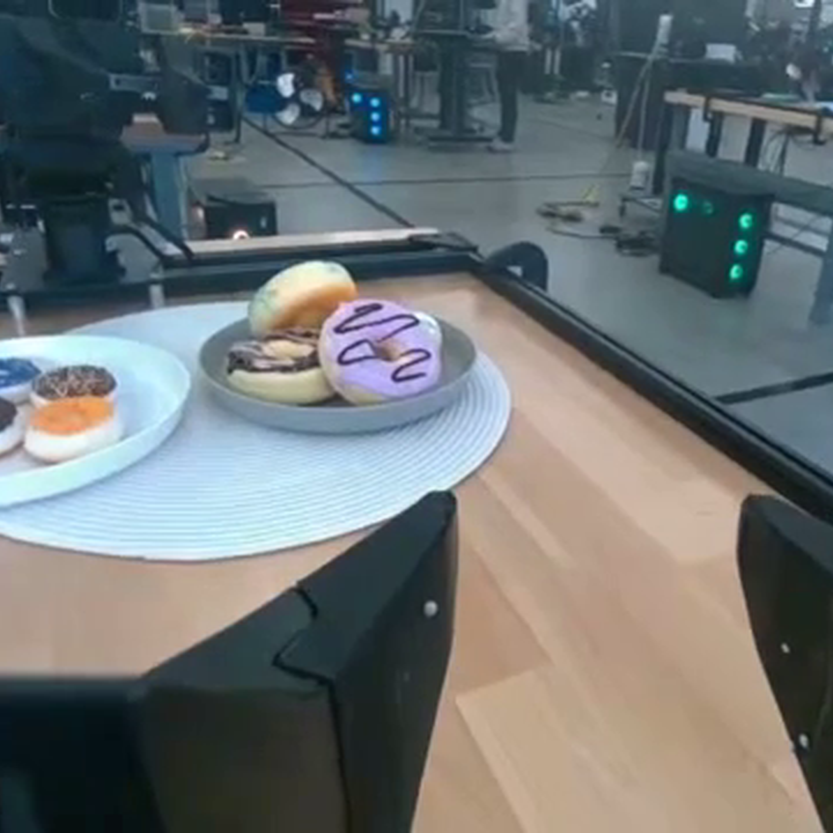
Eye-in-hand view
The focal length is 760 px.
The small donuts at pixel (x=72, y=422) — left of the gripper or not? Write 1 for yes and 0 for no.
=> 1
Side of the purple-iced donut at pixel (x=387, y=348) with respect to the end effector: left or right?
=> Left
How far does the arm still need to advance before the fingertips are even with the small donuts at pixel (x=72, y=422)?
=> 29.9 cm
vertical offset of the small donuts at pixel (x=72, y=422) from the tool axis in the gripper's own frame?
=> Down: 9.9 cm
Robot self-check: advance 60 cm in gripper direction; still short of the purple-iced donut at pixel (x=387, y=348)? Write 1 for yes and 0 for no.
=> 0
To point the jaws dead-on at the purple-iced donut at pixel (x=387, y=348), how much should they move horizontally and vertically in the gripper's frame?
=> Left: 10.4 cm / down: 8.0 cm
